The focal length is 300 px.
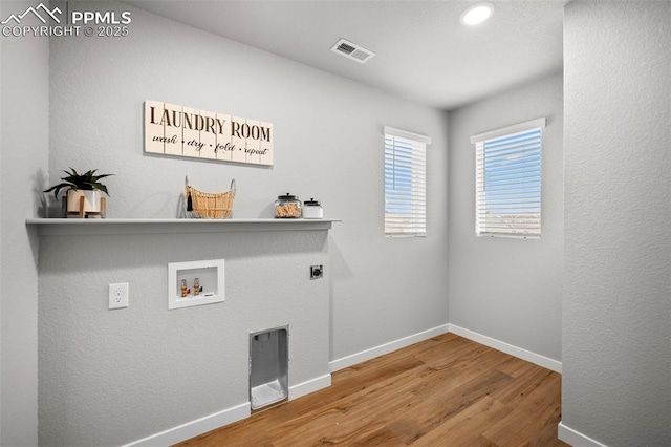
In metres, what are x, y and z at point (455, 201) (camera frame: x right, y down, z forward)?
(1.41, -0.25, 3.47)

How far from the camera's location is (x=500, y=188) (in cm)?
301

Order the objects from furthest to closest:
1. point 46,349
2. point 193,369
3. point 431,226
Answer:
1. point 431,226
2. point 193,369
3. point 46,349

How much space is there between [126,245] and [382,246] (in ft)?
6.90

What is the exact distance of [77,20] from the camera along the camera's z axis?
166cm

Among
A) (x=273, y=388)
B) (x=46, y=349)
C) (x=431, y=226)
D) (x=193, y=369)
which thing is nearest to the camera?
(x=46, y=349)

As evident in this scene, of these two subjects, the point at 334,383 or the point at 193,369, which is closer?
the point at 193,369

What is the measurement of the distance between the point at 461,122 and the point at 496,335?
237 centimetres

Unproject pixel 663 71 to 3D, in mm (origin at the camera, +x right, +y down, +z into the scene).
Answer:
(1583, -732, 1426)

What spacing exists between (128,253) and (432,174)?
2.95 meters

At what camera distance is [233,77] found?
7.00ft

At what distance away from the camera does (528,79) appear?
8.81 feet

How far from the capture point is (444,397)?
7.37 feet

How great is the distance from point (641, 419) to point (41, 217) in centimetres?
322

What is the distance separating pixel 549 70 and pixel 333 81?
1.86 metres

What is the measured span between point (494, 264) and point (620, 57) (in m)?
2.02

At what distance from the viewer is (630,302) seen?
153cm

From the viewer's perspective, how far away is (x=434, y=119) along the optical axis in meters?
3.41

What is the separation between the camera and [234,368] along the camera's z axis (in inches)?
77.8

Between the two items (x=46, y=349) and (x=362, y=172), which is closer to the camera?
(x=46, y=349)

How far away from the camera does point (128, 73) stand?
1.78 meters

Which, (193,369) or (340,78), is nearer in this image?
(193,369)

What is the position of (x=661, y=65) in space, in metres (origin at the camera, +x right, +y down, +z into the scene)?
(1.58, -0.77, 1.43)
